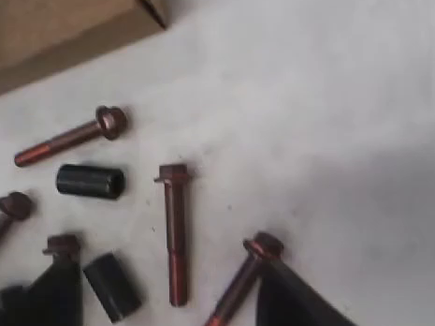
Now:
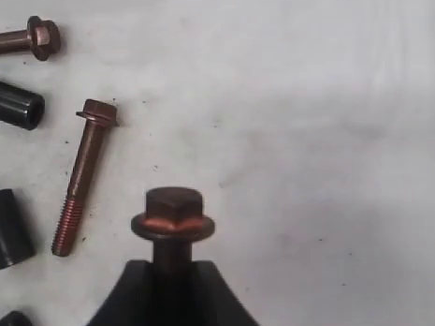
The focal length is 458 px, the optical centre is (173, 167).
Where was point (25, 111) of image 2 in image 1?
[107, 185]
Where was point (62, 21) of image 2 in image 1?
[122, 103]
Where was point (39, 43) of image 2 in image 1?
[108, 128]
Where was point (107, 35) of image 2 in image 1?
[161, 104]
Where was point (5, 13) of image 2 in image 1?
[78, 108]
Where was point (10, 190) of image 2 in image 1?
[111, 253]
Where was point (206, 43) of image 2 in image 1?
[247, 88]
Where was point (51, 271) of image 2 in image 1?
[159, 317]
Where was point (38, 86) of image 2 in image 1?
[115, 162]
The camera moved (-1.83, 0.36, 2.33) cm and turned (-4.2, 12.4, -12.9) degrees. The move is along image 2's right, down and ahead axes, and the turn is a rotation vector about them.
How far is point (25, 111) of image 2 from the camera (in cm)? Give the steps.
Match in image 1: (107, 185)
Lens distortion: small
Without the rotation = (107, 185) rotated by (4.2, -12.4, 12.9) degrees = (3, 124)
Shift in x = 3 − 25 = -22 px
Pixels from centre = 3 − 173 = -170 px
Depth = (focal length × move right − pixels from centre × move ahead) / shift = (458 × (-1.83) − (-170) × 2.33) / (-22) = (-838.14 − (-396.1)) / (-22) = -442.04 / (-22) = 20.1 cm
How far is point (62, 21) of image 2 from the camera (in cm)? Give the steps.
Match in image 1: (122, 103)
Lens distortion: small
Without the rotation = (122, 103) rotated by (4.2, -12.4, 12.9) degrees = (38, 43)
Shift in x = 38 − 62 = -24 px
Pixels from centre = 38 − 173 = -135 px
Depth = (focal length × move right − pixels from centre × move ahead) / shift = (458 × (-1.83) − (-135) × 2.33) / (-24) = (-838.14 − (-314.55)) / (-24) = -523.59 / (-24) = 21.8 cm
